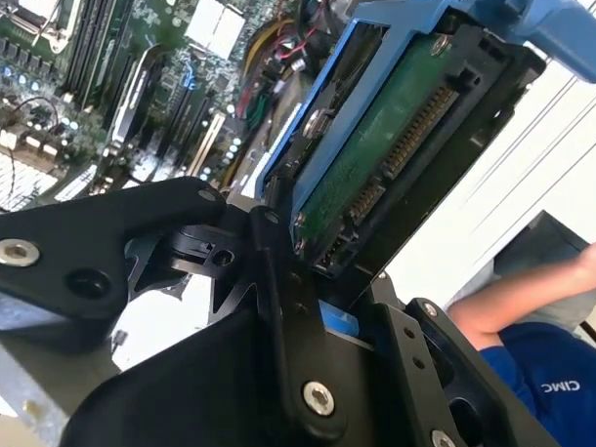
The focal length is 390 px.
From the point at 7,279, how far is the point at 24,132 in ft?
1.434

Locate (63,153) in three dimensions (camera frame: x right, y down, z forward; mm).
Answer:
(-261, -78, 425)

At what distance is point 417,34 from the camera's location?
10.3cm

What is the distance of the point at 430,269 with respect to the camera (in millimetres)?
569

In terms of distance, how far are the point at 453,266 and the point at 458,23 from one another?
0.524 m

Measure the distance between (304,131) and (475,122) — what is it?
0.078 m

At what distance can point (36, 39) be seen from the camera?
1.219 ft

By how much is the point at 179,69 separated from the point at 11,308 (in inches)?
14.84

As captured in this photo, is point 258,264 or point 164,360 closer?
point 164,360

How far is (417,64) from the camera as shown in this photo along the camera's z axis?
0.100m

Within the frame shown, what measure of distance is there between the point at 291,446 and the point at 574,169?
564mm

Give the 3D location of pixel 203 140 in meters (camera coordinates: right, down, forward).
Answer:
(-0.101, -0.089, 0.412)

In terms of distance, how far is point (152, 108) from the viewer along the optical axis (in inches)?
16.09

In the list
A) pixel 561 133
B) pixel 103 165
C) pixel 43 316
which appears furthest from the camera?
pixel 561 133

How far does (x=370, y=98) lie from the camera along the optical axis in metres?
0.113

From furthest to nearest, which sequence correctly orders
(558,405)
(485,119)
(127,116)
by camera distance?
(558,405)
(127,116)
(485,119)

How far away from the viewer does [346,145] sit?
12.0 cm

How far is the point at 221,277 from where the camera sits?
0.360 ft

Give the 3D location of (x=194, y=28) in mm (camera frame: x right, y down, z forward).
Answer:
(-98, -185, 364)

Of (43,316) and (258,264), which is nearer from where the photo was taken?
(43,316)

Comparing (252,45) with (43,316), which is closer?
(43,316)

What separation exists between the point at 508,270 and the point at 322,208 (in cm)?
94.1

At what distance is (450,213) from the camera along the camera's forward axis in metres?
0.516
